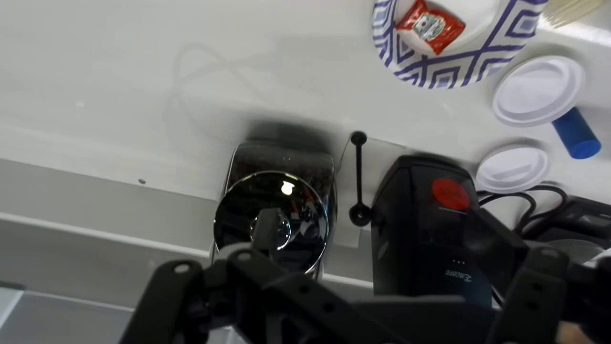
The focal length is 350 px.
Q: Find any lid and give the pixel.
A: (302, 229)
